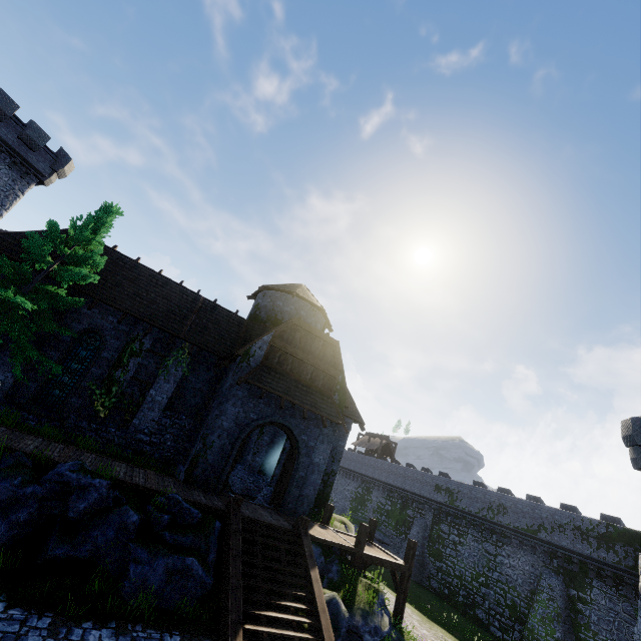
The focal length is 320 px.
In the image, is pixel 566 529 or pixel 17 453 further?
pixel 566 529

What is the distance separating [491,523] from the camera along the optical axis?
29.4m

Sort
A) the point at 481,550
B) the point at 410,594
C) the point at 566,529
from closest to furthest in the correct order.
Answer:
the point at 566,529
the point at 410,594
the point at 481,550

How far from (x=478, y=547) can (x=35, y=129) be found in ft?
172

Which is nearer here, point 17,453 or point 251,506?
point 17,453

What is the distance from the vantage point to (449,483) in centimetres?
3466

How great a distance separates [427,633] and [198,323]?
76.6ft

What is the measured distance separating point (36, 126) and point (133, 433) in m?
27.3

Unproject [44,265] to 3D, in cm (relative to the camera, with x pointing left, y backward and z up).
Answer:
(1130, -1312, 224)

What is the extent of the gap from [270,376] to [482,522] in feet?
91.4

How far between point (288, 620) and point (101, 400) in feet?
39.0

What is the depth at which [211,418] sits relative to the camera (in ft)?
47.5

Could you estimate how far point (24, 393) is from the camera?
13859 mm

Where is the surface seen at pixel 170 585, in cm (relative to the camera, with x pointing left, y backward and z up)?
(399, -853, -705)

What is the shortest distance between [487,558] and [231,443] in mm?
28341

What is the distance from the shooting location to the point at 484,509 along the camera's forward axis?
1197 inches

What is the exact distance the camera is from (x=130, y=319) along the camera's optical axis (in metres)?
16.3

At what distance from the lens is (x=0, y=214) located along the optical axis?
2562 centimetres

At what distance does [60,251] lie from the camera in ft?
44.0

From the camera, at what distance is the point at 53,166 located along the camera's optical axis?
90.7ft

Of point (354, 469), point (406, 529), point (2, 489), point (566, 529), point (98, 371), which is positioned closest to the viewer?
point (2, 489)

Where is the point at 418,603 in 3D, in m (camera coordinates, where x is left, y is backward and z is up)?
(-7.73, -25.36, -22.39)

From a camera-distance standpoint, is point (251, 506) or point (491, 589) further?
point (491, 589)
